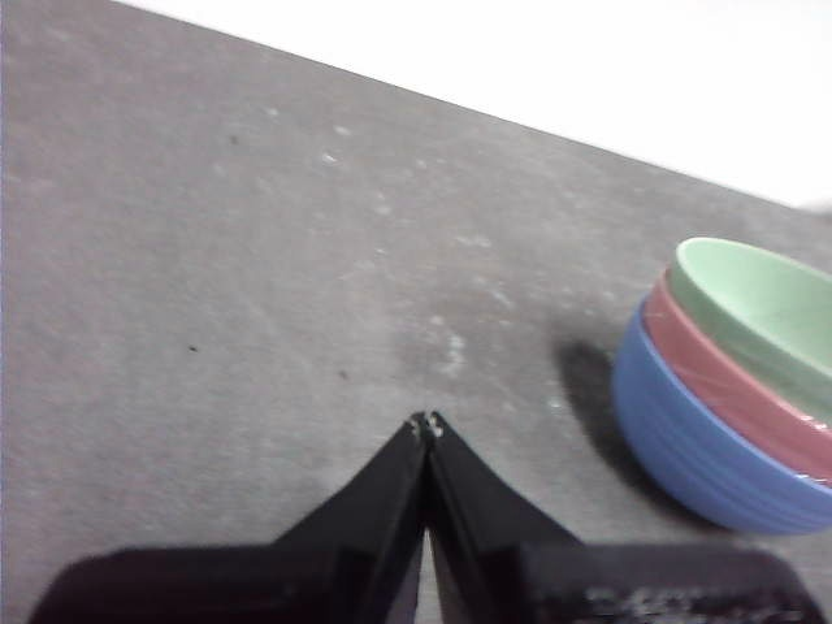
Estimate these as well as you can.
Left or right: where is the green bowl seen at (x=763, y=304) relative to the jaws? right
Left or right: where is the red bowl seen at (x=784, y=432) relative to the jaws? right
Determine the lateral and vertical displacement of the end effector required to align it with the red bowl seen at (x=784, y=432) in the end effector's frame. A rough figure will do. right 15 centimetres and down 6 centimetres
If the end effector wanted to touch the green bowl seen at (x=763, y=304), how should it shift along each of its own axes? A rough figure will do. right 20 centimetres, down 5 centimetres and forward 21 centimetres
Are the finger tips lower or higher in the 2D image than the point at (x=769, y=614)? higher
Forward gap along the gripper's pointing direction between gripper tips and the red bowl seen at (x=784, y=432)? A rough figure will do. 10 centimetres
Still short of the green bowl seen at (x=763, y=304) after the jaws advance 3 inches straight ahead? yes
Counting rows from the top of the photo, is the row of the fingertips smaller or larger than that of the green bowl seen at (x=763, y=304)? larger
